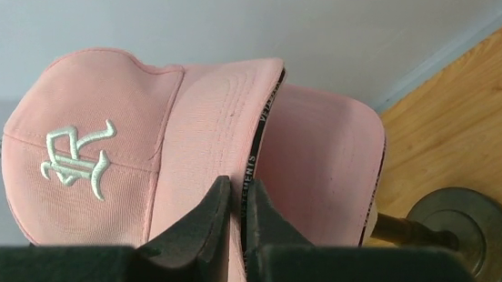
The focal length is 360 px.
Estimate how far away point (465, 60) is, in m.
0.530
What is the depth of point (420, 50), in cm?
57.4
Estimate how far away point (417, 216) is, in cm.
49.2
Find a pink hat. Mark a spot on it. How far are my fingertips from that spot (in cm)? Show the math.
Where the fingertips would meet: at (241, 188), depth ≈ 14.9 cm
Pink hat: at (118, 142), depth ≈ 18.7 cm
Ahead = object depth − fingertip depth = 18.7 − 14.9 = 3.8 cm
Right of the fingertips ≈ -6.7 cm
Down from the fingertips ≈ -1.9 cm
Total distance = √(ahead² + right² + down²) = √(3.8² + (-6.7)² + (-1.9)²) = 7.9 cm
